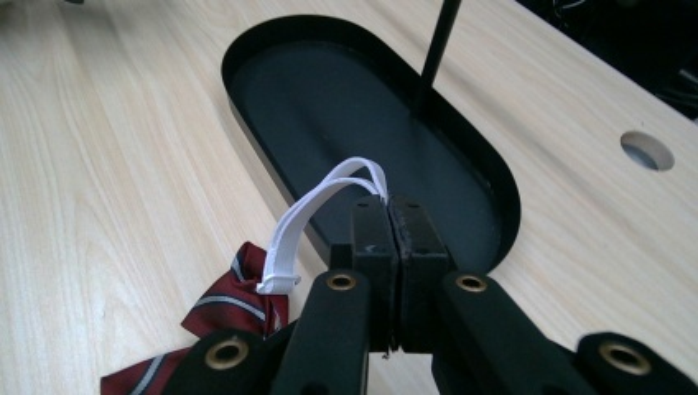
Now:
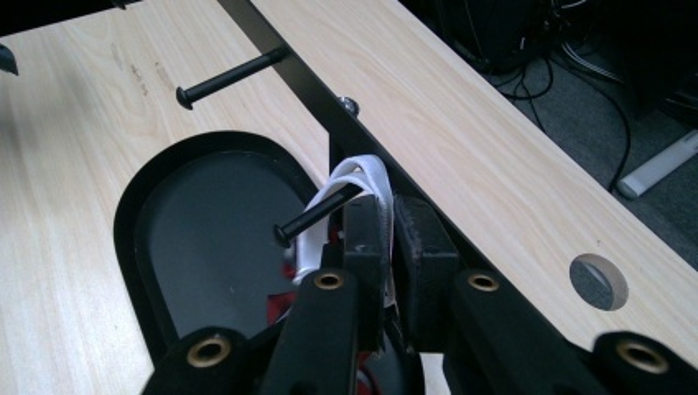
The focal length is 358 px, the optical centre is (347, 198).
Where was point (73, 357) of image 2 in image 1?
[186, 180]
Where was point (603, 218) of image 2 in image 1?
[644, 107]
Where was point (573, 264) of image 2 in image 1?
[622, 139]
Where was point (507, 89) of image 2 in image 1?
hidden
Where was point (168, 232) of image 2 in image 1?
[262, 95]
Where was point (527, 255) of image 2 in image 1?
[582, 129]
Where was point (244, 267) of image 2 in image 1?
[335, 121]
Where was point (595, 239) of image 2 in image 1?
[639, 121]
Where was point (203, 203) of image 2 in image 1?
[290, 75]
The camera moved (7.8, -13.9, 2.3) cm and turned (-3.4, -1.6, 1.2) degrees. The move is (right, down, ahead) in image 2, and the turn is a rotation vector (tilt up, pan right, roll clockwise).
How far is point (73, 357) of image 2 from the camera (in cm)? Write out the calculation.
In image 1: (186, 180)
Lens distortion: small
Corrected for the turn = (186, 180) rotated by (3.4, 1.6, -1.2) degrees = (197, 162)
Disparity in y = 162 − 357 = -195 px
Pixels from centre = 162 − 198 = -36 px
Depth = (focal length × move down − pixels from centre × move ahead) ÷ disparity = (358 × (-13.9) − (-36) × 2.3) ÷ (-195) = (-4976.2 − (-82.8)) ÷ (-195) = -4893.4 ÷ (-195) = 25.1 cm
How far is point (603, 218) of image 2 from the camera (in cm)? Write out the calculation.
In image 1: (644, 107)
Lens distortion: small
Corrected for the turn = (644, 107) rotated by (3.4, 1.6, -1.2) degrees = (665, 75)
Disparity in y = 75 − 218 = -143 px
Pixels from centre = 75 − 198 = -123 px
Depth = (focal length × move down − pixels from centre × move ahead) ÷ disparity = (358 × (-13.9) − (-123) × 2.3) ÷ (-143) = (-4976.2 − (-282.9)) ÷ (-143) = -4693.3 ÷ (-143) = 32.8 cm
